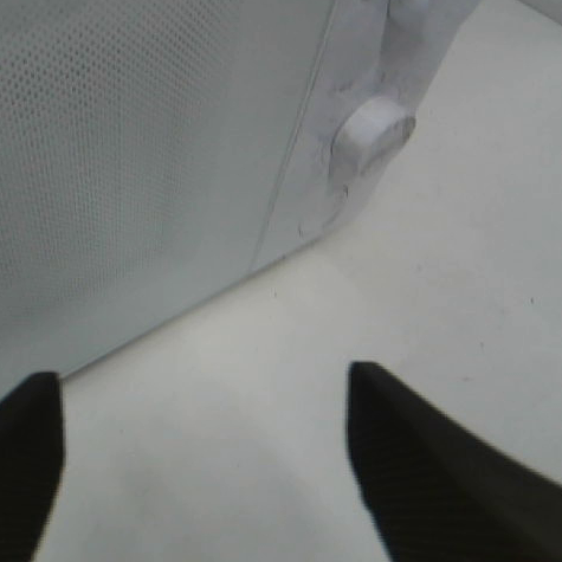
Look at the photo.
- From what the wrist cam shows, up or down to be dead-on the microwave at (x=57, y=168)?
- Up from the camera's view.
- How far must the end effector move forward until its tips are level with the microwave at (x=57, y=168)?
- 2.6 in ahead.
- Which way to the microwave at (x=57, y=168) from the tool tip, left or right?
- The microwave at (x=57, y=168)? left.
